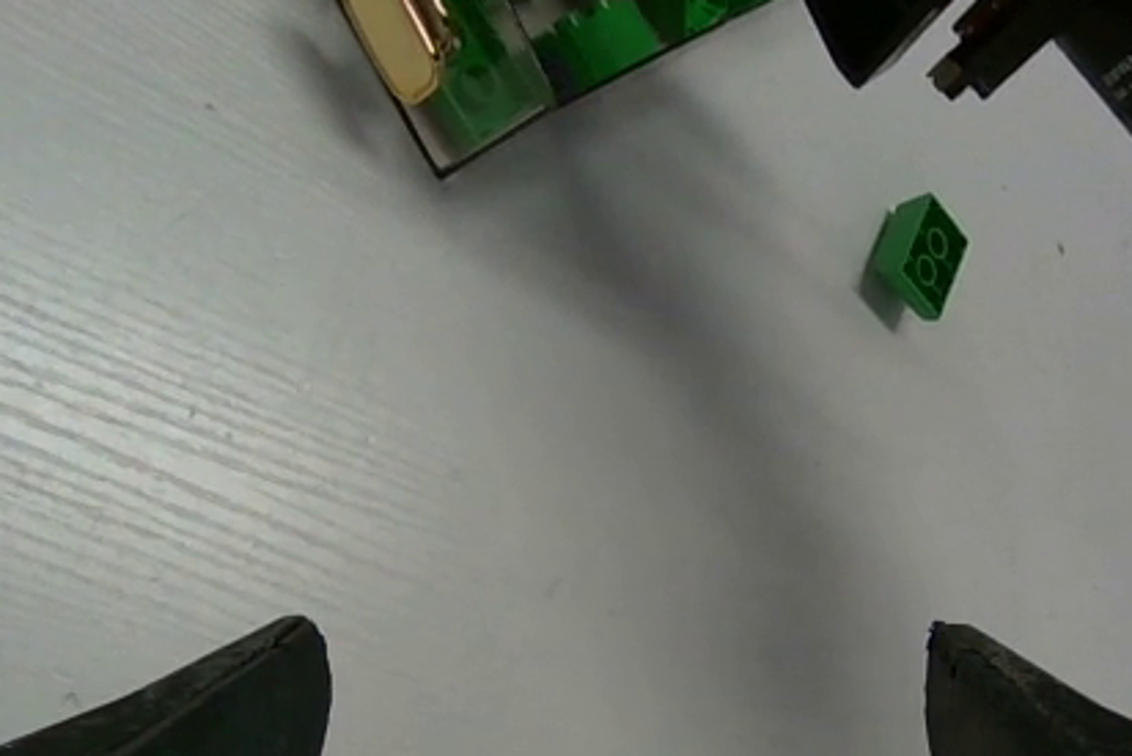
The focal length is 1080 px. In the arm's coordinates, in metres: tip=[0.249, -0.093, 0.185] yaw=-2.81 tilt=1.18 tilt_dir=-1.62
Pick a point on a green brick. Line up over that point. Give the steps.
Green brick: at (605, 39)
Where the gripper would land: (192, 665)
Error right in the picture ≈ 0.100 m
Error up in the picture ≈ 0.197 m
Picture right, in the arm's axes = (cos(yaw), sin(yaw)) = (cos(-2.81), sin(-2.81)) = (-0.946, -0.326)
Picture up, in the arm's axes = (-sin(yaw), cos(yaw)) = (0.326, -0.946)
Move = error right * picture right + error up * picture up = 0.100 * (-0.946, -0.326) + 0.197 * (0.326, -0.946) = (-0.030, -0.219) m
Target = tip + move = (0.249, -0.093) + (-0.030, -0.219) = (0.219, -0.312) m
Length of the move = sqrt((-0.030)^2 + (-0.219)^2) = 0.221 m
Lined up to begin with (within 0.02 m)? 0.221 >= 0.02, so no
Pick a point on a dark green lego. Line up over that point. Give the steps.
Dark green lego: at (916, 259)
Where the gripper would land: (192, 665)
Error right in the picture ≈ 0.275 m
Error up in the picture ≈ 0.174 m
Picture right, in the arm's axes = (cos(yaw), sin(yaw)) = (cos(-2.81), sin(-2.81)) = (-0.946, -0.326)
Picture up, in the arm's axes = (-sin(yaw), cos(yaw)) = (0.326, -0.946)
Move = error right * picture right + error up * picture up = 0.275 * (-0.946, -0.326) + 0.174 * (0.326, -0.946) = (-0.203, -0.254) m
Target = tip + move = (0.249, -0.093) + (-0.203, -0.254) = (0.046, -0.347) m
Length of the move = sqrt((-0.203)^2 + (-0.254)^2) = 0.325 m
Lined up to begin with (within 0.02 m)? 0.325 >= 0.02, so no
